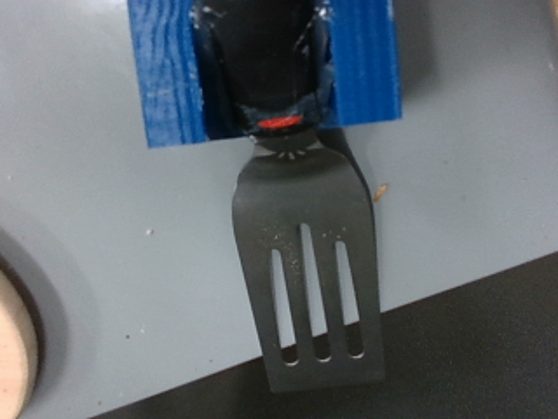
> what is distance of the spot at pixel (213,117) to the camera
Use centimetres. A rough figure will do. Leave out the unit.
11
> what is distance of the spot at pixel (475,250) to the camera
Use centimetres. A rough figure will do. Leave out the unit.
17
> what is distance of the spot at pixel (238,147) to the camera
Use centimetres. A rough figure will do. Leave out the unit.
15
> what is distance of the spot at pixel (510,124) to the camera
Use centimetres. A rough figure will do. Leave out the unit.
15
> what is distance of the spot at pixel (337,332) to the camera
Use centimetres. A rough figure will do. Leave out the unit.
18
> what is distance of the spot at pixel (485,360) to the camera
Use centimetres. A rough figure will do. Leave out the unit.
31
